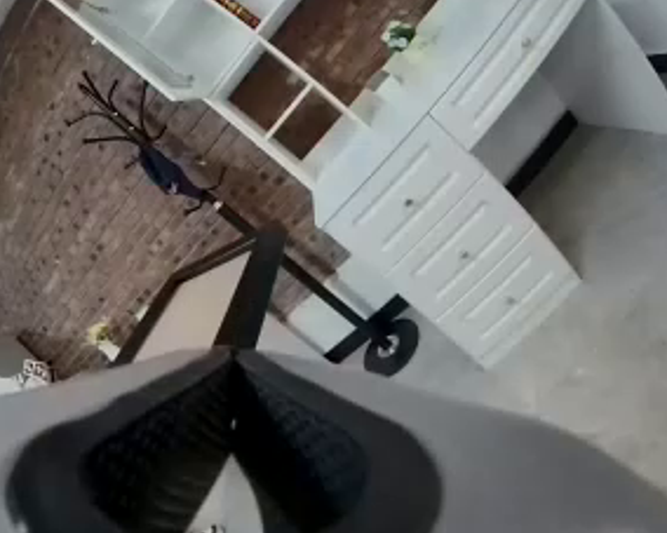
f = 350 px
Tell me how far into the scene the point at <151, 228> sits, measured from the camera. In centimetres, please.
167.2cm
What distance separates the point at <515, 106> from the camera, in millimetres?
1499mm
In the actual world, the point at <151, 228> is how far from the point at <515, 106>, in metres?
1.856m
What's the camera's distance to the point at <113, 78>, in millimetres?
1319mm
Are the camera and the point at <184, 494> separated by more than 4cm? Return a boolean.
True
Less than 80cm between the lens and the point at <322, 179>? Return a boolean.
False
